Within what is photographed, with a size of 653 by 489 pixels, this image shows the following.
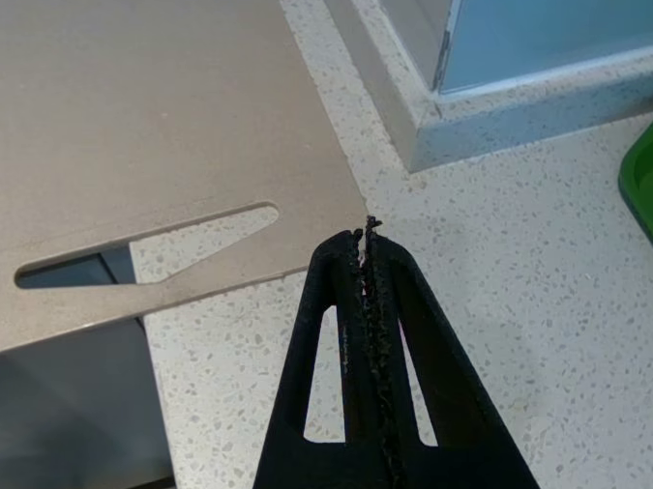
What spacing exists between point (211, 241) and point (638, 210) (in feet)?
0.77

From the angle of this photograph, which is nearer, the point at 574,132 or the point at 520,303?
the point at 520,303

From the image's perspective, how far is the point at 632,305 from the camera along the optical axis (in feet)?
1.09

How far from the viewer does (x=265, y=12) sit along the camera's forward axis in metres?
0.42

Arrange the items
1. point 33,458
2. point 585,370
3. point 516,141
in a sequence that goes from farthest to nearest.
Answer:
point 33,458 → point 516,141 → point 585,370

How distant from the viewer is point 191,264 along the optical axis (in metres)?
0.34

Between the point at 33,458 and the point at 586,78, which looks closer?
the point at 586,78

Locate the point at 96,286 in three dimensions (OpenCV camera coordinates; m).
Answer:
(-0.123, 0.023, 0.328)

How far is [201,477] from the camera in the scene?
0.925 feet

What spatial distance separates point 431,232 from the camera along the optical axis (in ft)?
1.15

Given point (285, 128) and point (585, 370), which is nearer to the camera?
point (585, 370)

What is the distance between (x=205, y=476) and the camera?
0.28 m

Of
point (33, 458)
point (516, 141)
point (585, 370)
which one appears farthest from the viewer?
point (33, 458)

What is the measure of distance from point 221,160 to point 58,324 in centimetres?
12.9

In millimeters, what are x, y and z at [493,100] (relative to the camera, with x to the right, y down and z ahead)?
(90, -78, 347)

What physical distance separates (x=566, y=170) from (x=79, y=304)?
0.28 meters

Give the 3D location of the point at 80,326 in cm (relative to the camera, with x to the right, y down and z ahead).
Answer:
(-12.8, 4.2, 31.7)

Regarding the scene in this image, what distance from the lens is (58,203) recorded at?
356mm

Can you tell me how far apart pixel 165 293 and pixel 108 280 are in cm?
4.1

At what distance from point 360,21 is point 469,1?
8.9 centimetres

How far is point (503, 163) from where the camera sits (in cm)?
37.3

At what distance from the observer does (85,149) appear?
0.37 m

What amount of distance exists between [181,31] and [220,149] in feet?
0.34
